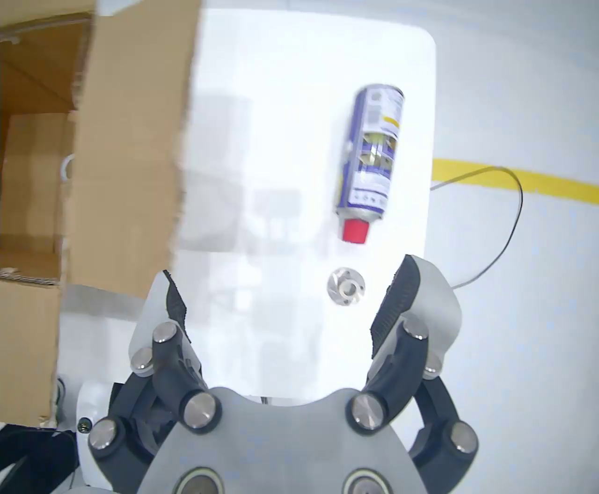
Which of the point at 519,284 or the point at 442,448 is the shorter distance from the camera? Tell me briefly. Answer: Looks like the point at 442,448.
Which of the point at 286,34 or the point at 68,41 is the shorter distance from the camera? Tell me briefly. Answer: Looks like the point at 68,41.
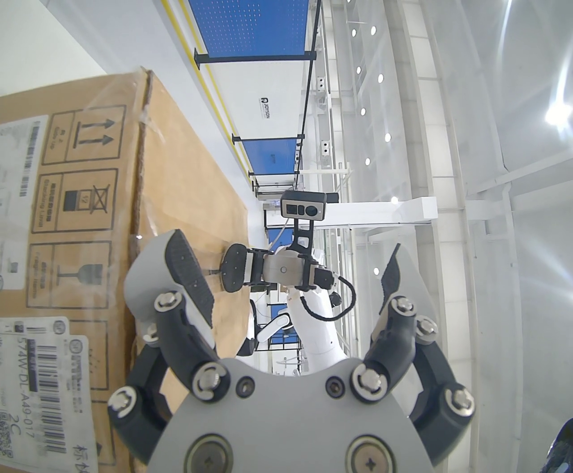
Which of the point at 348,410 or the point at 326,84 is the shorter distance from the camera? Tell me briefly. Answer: Looks like the point at 348,410.
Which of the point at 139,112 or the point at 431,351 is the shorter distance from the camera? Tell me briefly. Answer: Looks like the point at 431,351.
